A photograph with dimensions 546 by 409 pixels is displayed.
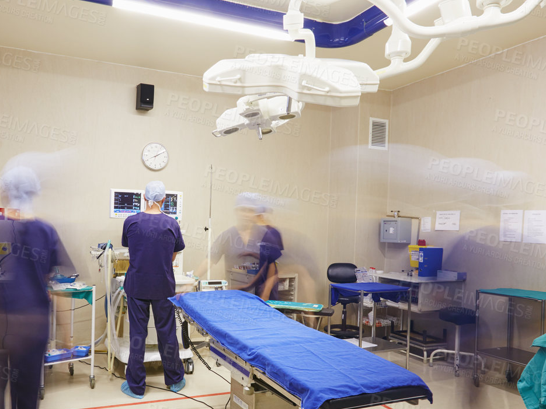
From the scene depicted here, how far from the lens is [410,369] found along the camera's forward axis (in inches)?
201

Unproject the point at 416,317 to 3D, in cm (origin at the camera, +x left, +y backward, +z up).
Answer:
(-168, -592, -138)

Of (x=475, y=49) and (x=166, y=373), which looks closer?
(x=166, y=373)

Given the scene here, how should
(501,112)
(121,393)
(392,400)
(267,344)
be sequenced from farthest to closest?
(501,112) > (121,393) > (267,344) > (392,400)

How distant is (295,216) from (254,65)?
4552 millimetres

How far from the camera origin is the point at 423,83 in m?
6.18

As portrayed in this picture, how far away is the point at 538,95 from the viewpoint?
4.85m

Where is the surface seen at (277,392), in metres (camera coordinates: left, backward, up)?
(-0.02, -2.19, -0.88)

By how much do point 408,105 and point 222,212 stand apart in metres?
2.70

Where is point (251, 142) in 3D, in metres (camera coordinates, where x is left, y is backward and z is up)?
(0.29, -5.89, 0.74)

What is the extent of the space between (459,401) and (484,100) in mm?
3013

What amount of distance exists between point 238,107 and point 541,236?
3.47 meters

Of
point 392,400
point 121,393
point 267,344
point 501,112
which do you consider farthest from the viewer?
point 501,112

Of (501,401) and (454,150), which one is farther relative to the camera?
(454,150)

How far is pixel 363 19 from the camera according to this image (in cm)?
443

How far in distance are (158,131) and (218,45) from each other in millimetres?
1219

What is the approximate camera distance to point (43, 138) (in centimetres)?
467

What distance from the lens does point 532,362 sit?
289 centimetres

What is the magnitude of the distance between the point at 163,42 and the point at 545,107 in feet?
11.6

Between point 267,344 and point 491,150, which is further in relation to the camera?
point 491,150

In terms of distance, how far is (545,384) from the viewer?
2.78m

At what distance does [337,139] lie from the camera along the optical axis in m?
6.45

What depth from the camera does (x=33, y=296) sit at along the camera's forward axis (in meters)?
2.08
